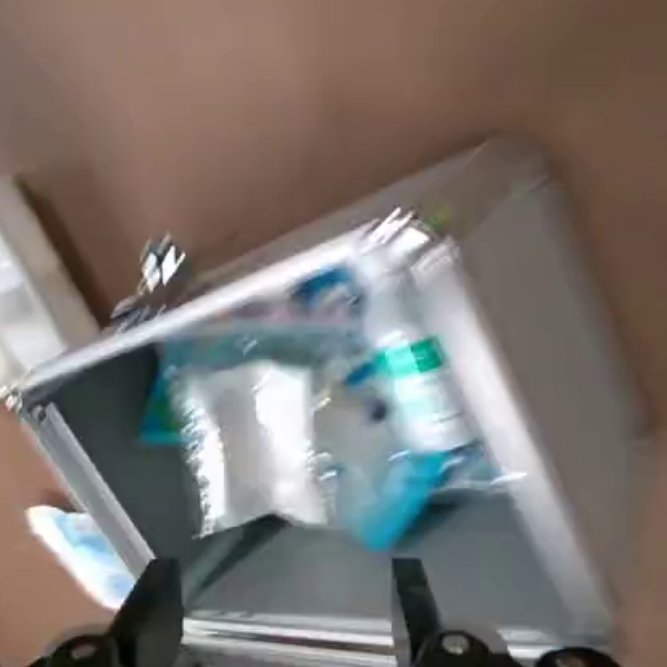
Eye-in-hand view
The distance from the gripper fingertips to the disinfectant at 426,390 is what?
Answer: 126 mm
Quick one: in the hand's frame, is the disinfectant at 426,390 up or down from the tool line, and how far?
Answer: up by 30 mm
